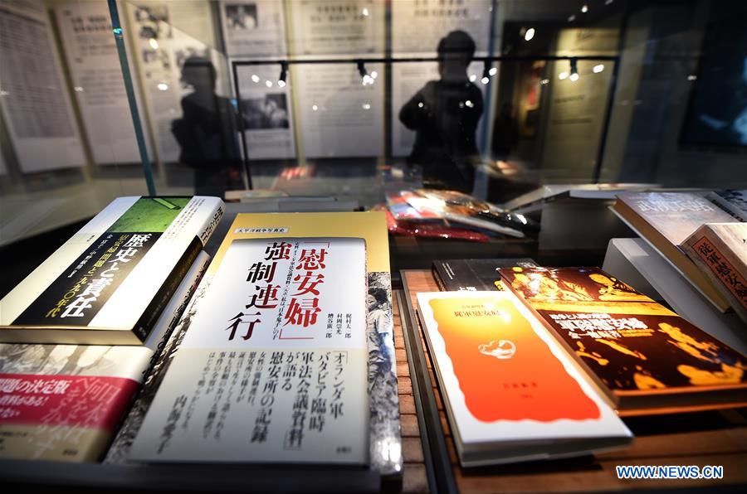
How far is the book with orange spiral design near (510,383) from the book with photo cover near (371,350)? Tell me briefly.
Approximately 3.8 in.
Would you say the point at (524,423) is behind the book with photo cover near (371,350), depth-wise, from the camera's view?
No
Estimate, in the real 3D scene, the distance from the point at (524,423) to the point at (733,259). Tell me briefly.
Best guess: 8.5 in.
Measure how far the point at (90,395) and the point at (66,379) are from each other. Tell me briefly.
Roughly 1.0 in.
Give the depth of the book with orange spiral design near (510,383) relative to the camera. Tell me briefly.
Somewhere near 9.1 in.
The point at (66,379) or the point at (733,259): which one is nearer the camera? Tell me briefly.
I'd say the point at (66,379).
how about the point at (90,395), is it farther than 4 in from the camera
Yes
